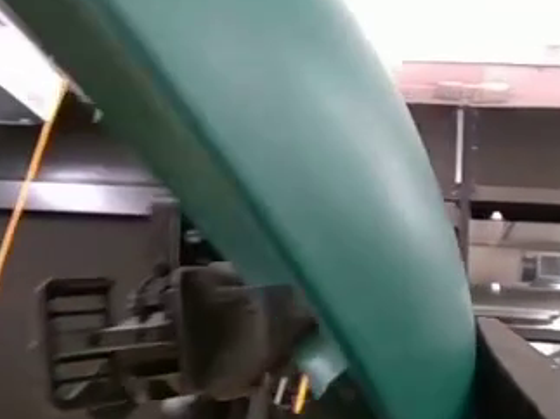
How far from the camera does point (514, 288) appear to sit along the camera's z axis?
300.6 cm

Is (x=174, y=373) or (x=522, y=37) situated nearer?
(x=174, y=373)

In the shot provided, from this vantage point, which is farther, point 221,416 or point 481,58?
point 481,58

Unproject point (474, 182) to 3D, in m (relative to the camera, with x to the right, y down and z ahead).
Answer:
(1.031, -0.146, 2.876)

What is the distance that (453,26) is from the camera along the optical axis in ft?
8.43

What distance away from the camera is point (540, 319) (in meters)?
2.97

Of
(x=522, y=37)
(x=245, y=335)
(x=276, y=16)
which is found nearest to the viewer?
(x=276, y=16)

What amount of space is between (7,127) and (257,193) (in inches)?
121.54

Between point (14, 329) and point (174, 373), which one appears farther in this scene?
point (14, 329)

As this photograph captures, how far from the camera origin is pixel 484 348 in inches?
3.30

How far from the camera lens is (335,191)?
0.07 metres

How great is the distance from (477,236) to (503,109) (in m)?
0.72

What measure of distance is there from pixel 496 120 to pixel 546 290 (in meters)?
1.00

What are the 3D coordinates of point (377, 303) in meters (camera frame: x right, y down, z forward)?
(0.012, 0.012, 0.070)

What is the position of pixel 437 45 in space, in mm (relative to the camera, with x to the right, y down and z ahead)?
(766, -795, 2683)

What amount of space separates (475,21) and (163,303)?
2.59 metres

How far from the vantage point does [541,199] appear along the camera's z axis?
2768 millimetres

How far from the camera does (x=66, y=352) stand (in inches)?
9.86

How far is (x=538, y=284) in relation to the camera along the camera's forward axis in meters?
2.98

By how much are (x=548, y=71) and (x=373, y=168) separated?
9.766 ft

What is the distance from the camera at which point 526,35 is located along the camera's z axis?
8.251 feet

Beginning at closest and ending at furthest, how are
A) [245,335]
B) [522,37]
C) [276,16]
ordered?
[276,16] < [245,335] < [522,37]
